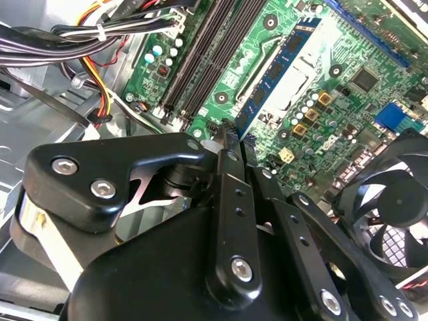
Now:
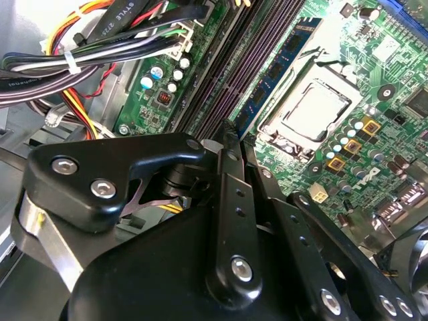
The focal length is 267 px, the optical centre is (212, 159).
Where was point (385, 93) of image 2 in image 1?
[335, 72]
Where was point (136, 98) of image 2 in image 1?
[140, 72]
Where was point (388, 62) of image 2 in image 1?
[335, 46]
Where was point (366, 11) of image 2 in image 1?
[314, 6]
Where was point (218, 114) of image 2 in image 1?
[204, 85]
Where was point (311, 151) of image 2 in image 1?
[280, 119]
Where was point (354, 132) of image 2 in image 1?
[311, 102]
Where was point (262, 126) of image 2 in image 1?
[239, 96]
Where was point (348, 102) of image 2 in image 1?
[306, 78]
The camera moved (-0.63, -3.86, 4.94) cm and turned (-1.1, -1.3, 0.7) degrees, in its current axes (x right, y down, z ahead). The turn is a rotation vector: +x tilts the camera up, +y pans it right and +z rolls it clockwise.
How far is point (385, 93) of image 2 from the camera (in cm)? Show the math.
Match in image 1: (335, 72)
Lens distortion: small
Without the rotation = (335, 72) rotated by (1.1, 1.3, -0.7) degrees = (342, 64)
Disparity in x = 342 - 385 = -43 px
Pixels from centre = 342 - 212 = 130 px
Depth = (focal length * move right - pixels from centre * move ahead) / disparity = (267 * (-0.63) - 130 * 4.94) / (-43) = (-168.21 - 642.2) / (-43) = -810.41 / (-43) = 18.8 cm
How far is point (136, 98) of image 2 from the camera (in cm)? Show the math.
Match in image 1: (140, 72)
Lens distortion: small
Without the rotation = (140, 72) rotated by (1.1, 1.3, -0.7) degrees = (145, 68)
Disparity in y = 68 - 98 = -30 px
Pixels from centre = 68 - 159 = -91 px
Depth = (focal length * move down - pixels from centre * move ahead) / disparity = (267 * (-3.86) - (-91) * 4.94) / (-30) = (-1030.62 - (-449.54)) / (-30) = -581.08 / (-30) = 19.4 cm
